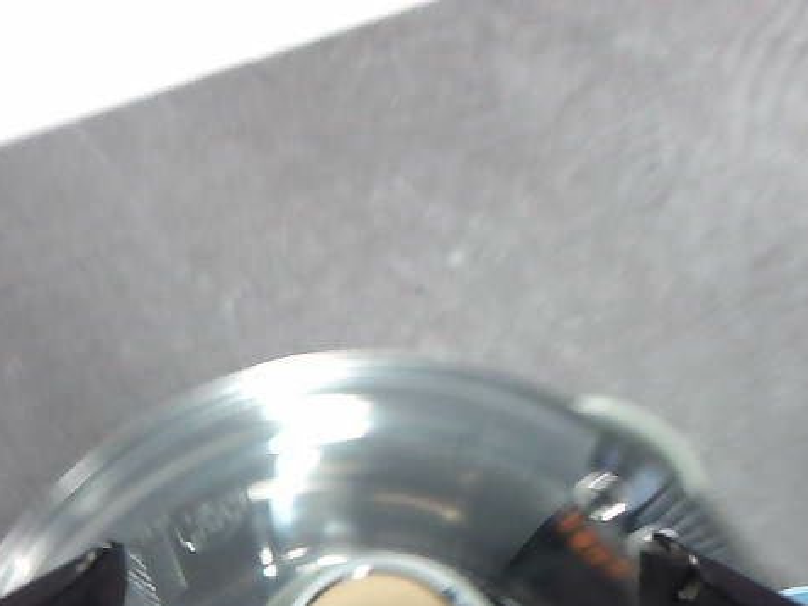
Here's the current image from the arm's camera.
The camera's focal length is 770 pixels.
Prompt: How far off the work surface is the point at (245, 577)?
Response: 0.076 m

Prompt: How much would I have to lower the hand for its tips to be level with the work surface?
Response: 0.232 m

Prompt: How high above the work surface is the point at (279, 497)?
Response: 0.105 m

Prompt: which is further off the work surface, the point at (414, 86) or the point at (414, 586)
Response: the point at (414, 586)

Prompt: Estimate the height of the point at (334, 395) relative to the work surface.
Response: 0.136 m

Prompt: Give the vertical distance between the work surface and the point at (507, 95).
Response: 0.000 m

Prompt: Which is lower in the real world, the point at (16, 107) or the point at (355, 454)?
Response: the point at (16, 107)

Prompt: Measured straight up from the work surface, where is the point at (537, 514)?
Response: 0.113 m

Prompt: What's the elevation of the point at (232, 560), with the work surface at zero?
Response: 0.087 m

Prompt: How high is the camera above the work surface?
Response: 0.355 m

